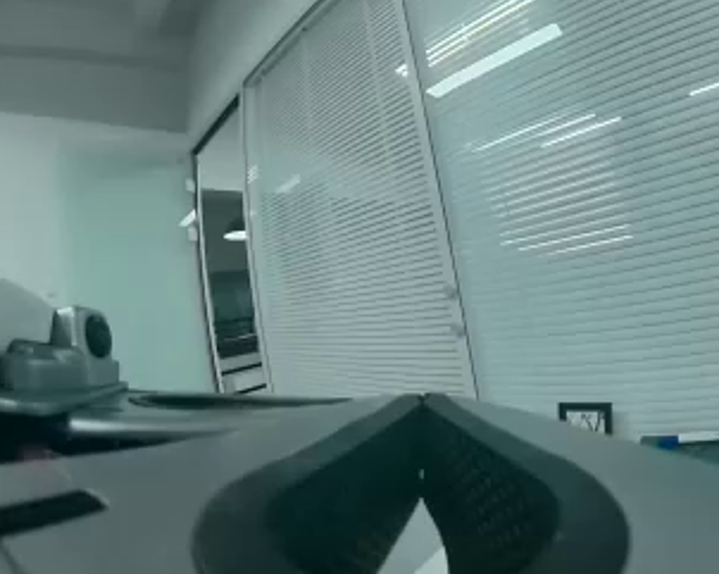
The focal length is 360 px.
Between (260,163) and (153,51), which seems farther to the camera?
(153,51)

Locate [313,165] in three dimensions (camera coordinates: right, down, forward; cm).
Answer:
(-18.2, -44.5, 130.6)

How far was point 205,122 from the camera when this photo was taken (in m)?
2.11

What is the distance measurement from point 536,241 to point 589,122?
0.28 m

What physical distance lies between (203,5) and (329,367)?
8.755 feet

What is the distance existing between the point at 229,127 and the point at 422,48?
1587 millimetres

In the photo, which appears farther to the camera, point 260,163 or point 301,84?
point 260,163

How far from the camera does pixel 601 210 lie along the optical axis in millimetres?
596

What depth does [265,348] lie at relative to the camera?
1724mm

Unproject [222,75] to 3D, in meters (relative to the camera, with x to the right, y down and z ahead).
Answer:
(-0.854, -1.207, 1.897)

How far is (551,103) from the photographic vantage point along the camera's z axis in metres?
0.63

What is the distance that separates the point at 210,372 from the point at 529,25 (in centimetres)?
261.0

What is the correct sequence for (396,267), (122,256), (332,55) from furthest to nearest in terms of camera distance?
(122,256)
(332,55)
(396,267)

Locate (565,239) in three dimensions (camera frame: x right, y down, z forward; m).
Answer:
(0.421, -0.089, 0.662)

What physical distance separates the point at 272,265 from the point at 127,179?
1.56 m

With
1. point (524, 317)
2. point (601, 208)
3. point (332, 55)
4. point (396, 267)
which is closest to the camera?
point (601, 208)

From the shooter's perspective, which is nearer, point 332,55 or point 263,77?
point 332,55

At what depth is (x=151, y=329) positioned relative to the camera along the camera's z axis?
2318mm

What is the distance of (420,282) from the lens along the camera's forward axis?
3.176 ft

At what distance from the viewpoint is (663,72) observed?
0.45 meters

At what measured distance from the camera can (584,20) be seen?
0.54 metres

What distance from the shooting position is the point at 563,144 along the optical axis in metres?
0.63

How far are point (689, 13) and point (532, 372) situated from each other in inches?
32.73
